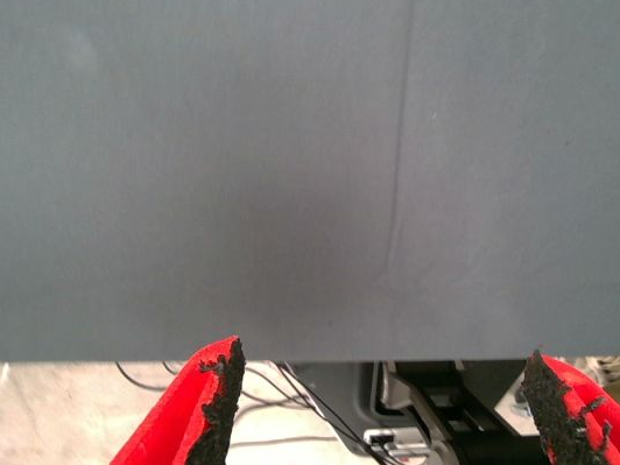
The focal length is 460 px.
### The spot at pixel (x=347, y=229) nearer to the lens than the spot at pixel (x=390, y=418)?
yes

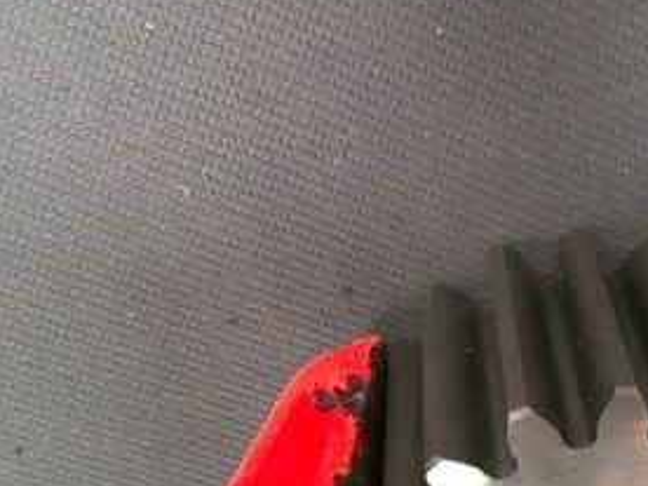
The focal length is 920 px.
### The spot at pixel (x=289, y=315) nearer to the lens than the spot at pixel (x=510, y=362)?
no

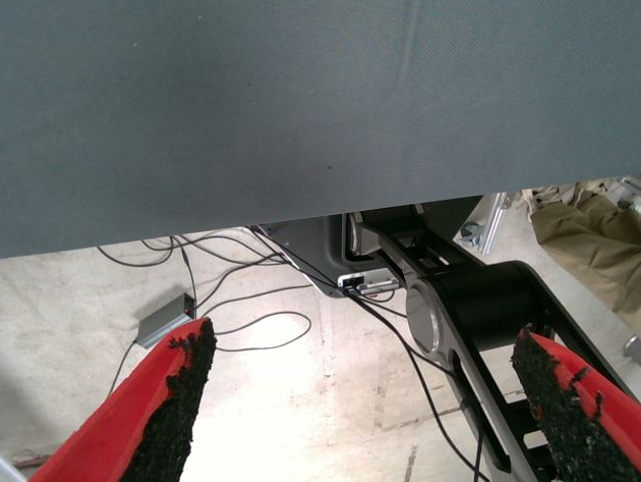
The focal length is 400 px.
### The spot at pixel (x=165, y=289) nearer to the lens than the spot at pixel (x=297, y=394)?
yes

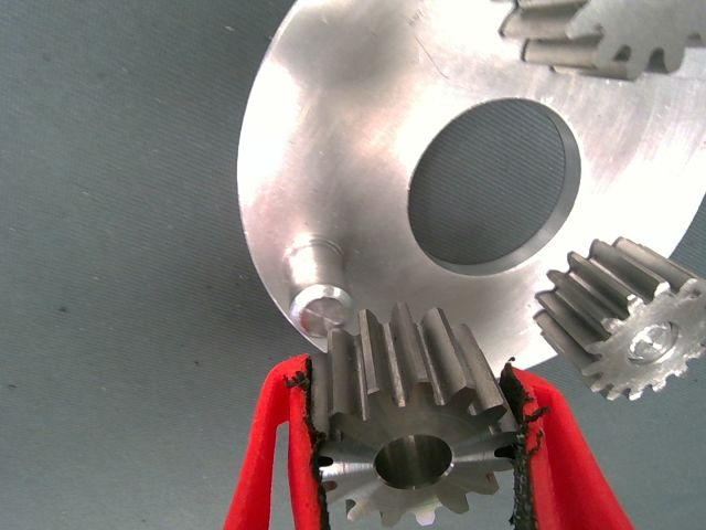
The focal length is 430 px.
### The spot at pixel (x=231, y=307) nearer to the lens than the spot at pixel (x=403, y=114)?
no

